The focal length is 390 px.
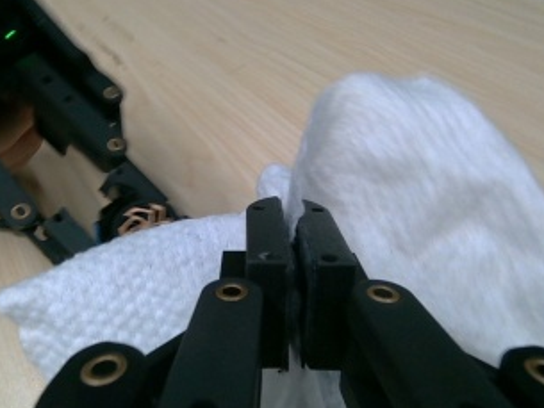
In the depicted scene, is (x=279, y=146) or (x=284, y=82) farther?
(x=284, y=82)

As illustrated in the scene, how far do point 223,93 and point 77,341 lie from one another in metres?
0.213

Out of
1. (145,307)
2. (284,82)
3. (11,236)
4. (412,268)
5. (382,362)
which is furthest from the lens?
(284,82)

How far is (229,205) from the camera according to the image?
0.212 metres

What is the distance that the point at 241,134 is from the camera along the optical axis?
0.817 ft

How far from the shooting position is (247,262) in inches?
2.94

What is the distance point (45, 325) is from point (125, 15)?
0.340 m

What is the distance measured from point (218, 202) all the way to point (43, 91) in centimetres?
10.3

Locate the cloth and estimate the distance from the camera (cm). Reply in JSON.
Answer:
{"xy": [439, 211], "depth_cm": 14.5}

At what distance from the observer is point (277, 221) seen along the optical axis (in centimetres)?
9.2

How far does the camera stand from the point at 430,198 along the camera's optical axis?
14.7 cm

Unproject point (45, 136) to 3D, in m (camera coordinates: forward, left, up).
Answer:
(0.174, 0.106, 0.032)

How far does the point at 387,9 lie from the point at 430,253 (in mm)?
294

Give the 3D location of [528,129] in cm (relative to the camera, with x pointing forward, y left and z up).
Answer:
(25.0, -15.9, 4.7)

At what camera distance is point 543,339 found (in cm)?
11.4

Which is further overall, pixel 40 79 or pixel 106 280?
pixel 40 79

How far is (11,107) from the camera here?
15.9 centimetres

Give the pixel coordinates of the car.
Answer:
(140,221)

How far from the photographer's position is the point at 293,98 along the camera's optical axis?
0.272 m
